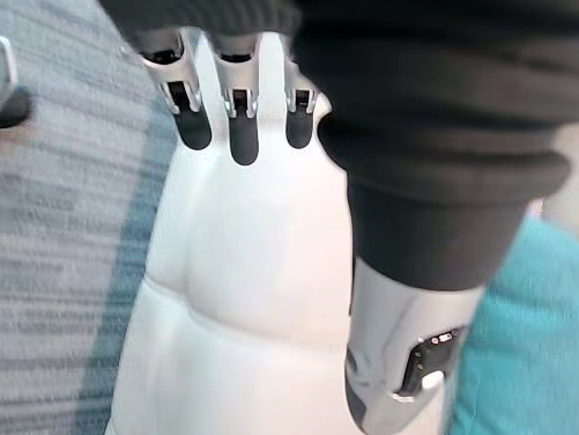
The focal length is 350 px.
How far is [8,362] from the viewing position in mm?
494

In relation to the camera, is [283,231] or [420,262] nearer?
[420,262]

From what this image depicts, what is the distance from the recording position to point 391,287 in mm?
67

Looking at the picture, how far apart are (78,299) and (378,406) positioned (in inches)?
22.70

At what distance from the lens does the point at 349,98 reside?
5.6 centimetres

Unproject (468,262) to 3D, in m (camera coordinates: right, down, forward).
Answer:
(0.032, 0.008, 0.061)

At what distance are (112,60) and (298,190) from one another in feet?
1.513

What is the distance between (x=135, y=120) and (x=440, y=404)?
0.591 m

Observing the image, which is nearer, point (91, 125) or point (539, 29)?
point (539, 29)

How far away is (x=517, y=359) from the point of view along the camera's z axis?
14.15 inches

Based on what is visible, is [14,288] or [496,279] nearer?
[496,279]

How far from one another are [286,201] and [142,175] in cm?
39.1

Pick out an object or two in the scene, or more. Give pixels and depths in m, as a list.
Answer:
- carpet (47, 225): 0.528 m

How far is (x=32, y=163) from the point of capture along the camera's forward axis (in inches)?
20.48

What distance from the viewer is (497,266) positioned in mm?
66

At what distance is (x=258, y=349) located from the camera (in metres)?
0.285

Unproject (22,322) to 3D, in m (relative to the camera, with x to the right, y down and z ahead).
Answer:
(-0.375, 0.147, 0.506)

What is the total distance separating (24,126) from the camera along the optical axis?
0.515 metres
